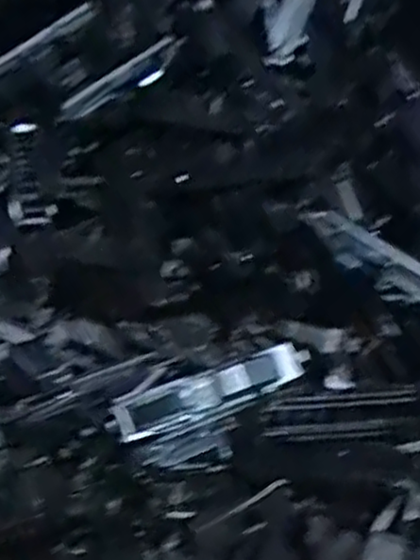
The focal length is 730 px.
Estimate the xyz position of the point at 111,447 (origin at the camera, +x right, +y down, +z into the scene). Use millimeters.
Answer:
(-40, 68, 294)

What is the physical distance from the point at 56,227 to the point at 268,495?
0.572 feet

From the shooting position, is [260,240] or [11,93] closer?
[260,240]

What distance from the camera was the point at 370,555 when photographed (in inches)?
9.89

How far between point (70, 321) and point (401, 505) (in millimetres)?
160

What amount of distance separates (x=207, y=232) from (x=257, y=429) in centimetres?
9.6

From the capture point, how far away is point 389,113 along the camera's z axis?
0.36 m

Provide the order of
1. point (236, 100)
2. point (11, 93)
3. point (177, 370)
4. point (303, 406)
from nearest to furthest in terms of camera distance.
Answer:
point (303, 406)
point (177, 370)
point (236, 100)
point (11, 93)

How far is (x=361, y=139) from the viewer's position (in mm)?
360

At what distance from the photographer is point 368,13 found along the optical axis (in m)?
0.37

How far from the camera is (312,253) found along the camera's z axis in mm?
315

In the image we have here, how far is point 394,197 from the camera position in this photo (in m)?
0.34

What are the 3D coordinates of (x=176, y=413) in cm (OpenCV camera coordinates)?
(-1.3, 5.3, 28.9)

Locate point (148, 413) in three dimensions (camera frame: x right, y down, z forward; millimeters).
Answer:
(-25, 54, 294)

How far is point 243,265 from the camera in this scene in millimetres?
321

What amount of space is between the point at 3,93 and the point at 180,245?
0.15 metres

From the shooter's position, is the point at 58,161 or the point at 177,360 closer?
the point at 177,360

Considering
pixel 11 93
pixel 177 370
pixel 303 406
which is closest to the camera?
pixel 303 406

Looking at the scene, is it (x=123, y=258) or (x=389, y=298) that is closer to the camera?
(x=389, y=298)

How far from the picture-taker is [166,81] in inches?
14.94

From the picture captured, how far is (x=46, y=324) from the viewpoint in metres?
0.32

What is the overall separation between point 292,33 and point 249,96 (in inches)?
1.44

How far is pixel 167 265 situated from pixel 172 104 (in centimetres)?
9.1
